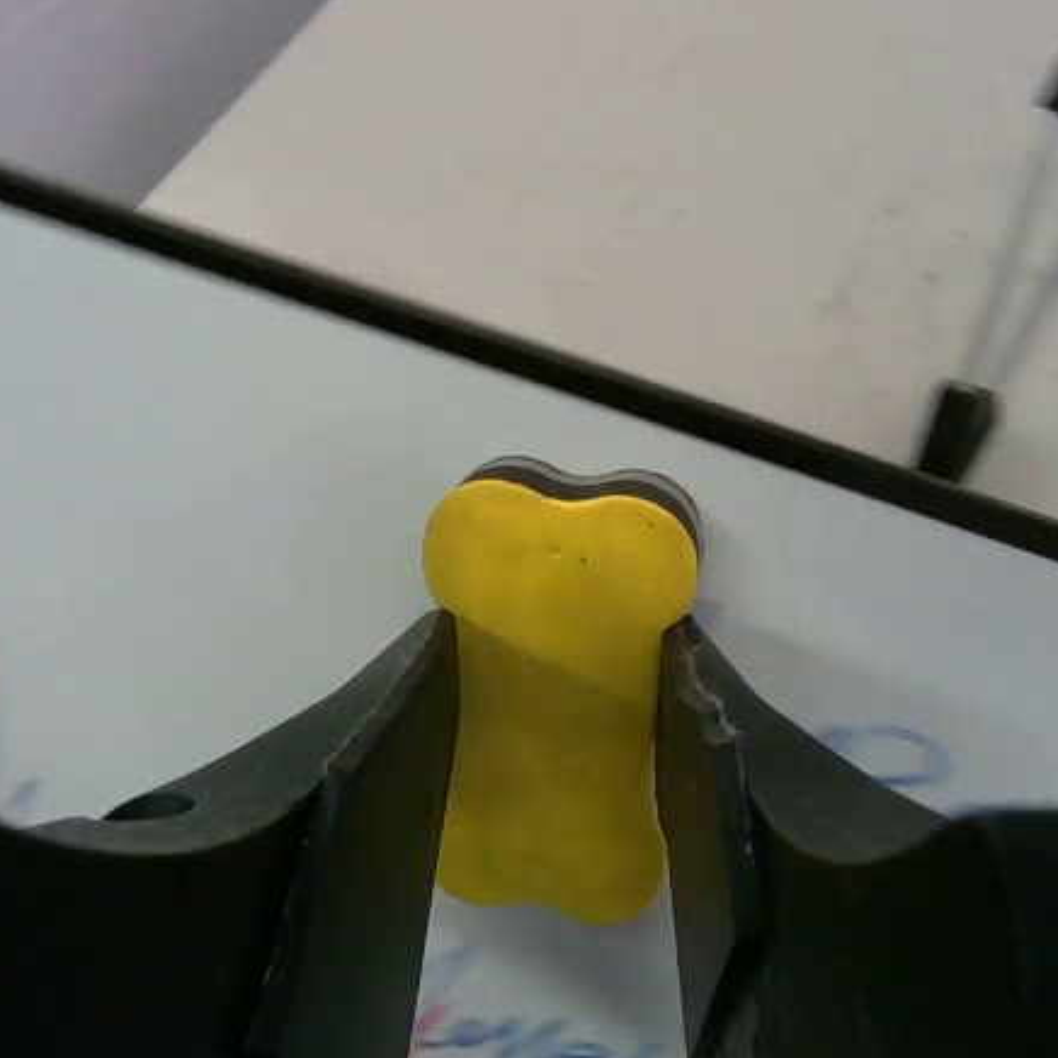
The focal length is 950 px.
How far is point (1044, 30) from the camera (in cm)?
36.7
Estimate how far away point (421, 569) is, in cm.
15.2
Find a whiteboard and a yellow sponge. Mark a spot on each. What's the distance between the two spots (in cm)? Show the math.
Whiteboard: at (132, 484), depth ≈ 15.5 cm
Yellow sponge: at (564, 573), depth ≈ 13.6 cm
Difference across the image ≈ 7.3 cm
Depth difference = 15.5 - 13.6 = 1.9 cm
Total distance = sqrt(difference across the image^2 + depth difference^2) = sqrt(7.3^2 + 1.9^2) = 7.5 cm
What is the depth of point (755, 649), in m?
0.148
